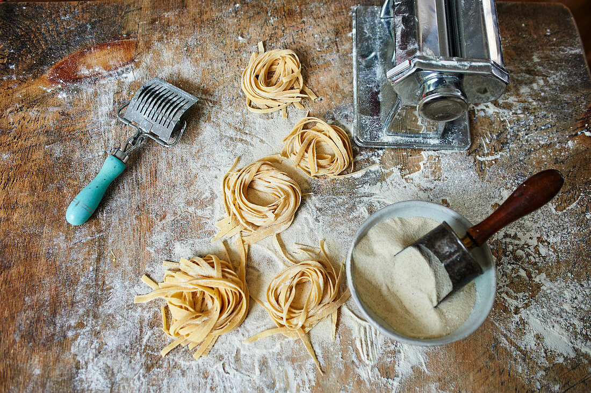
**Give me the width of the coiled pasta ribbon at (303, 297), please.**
8.0 cm, roughly.

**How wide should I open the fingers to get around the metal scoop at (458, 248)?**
About 5.9 cm, judging by the image.

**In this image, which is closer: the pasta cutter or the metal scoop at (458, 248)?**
The metal scoop, by the look of it.

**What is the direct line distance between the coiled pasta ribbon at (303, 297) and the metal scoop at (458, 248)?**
It comes to 17.6 cm.

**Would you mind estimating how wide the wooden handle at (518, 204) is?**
About 2.3 cm, judging by the image.

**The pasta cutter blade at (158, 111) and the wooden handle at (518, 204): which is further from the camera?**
The more distant is the pasta cutter blade.

